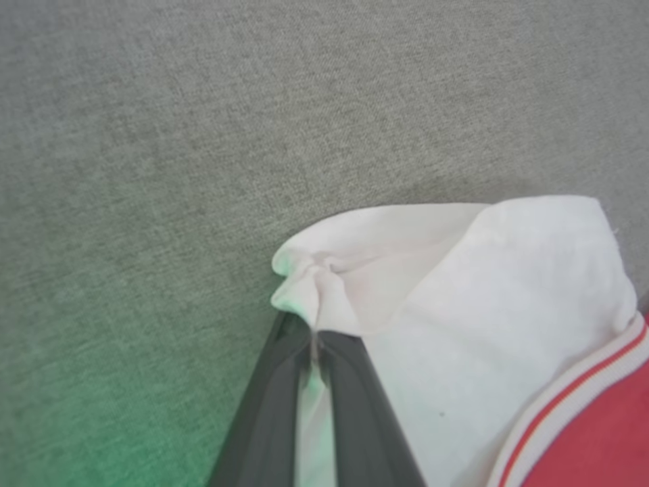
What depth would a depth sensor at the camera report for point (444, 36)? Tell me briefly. Maybe 141 mm.
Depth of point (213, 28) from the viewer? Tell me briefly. That's 114 mm.
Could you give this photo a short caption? A gripper takes hold of a piece of cloth.
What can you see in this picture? Two dark gripper fingers pinch a bunched-up bit of white fabric, part of a cloth item that also has a red area with striped trim, lying on a gray woven surface with a greenish tint at the lower left.
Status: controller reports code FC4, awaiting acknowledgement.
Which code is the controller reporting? The controller is reporting code FC4.
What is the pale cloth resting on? A gray woven surface
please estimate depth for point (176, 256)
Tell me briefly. Close to 107 mm.
